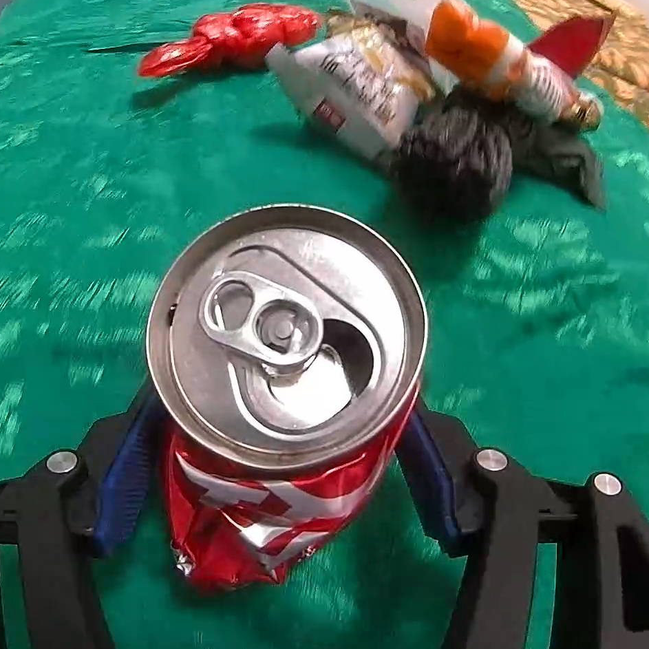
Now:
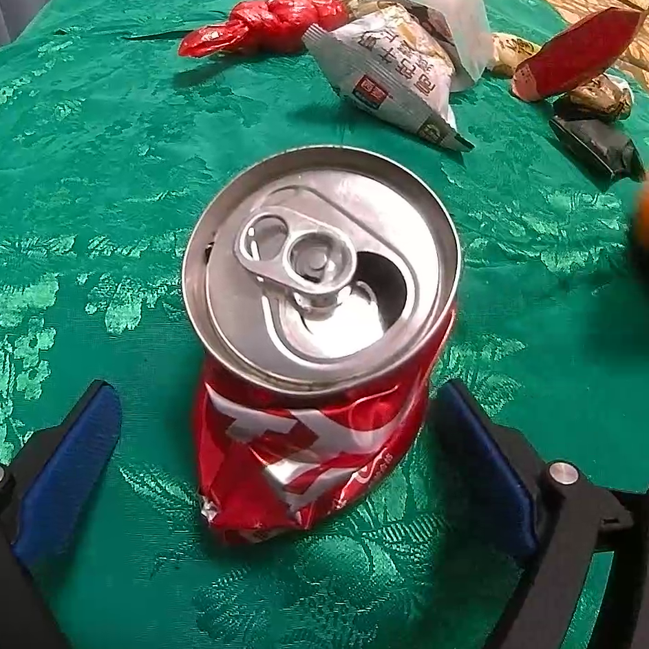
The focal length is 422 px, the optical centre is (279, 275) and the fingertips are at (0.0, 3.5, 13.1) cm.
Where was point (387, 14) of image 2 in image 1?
[357, 37]
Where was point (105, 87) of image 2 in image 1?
[63, 107]
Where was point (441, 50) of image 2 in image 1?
[411, 71]
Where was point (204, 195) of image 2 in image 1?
[165, 237]
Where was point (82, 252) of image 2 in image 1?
[43, 298]
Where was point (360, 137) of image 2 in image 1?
[321, 165]
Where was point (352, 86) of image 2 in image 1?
[311, 110]
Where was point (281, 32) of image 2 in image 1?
[245, 49]
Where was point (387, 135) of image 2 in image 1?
[347, 164]
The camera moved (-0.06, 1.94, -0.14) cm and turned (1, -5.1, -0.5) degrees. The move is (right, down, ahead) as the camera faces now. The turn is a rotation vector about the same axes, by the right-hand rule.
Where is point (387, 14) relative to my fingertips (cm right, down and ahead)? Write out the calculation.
Same point in image 1: (357, 37)
Lens distortion: too large to triangulate
Depth ≈ 17.6 cm
Right of the camera ≈ 5.4 cm
Down from the camera ≈ -13.0 cm
From the fingertips = (right, down, depth) − fingertips = (5.4, -13.0, 17.6) − (0.0, 3.5, 13.1) = (5.4, -16.5, 4.5) cm
Would the fingertips close on that exact spot? no
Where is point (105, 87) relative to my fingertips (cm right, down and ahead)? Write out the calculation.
Same point in image 1: (63, 107)
Lens distortion: too large to triangulate
Depth ≈ 22.3 cm
Right of the camera ≈ -10.6 cm
Down from the camera ≈ -11.5 cm
From the fingertips = (right, down, depth) − fingertips = (-10.6, -11.5, 22.3) − (0.0, 3.5, 13.1) = (-10.6, -15.0, 9.2) cm
Would the fingertips close on that exact spot? no
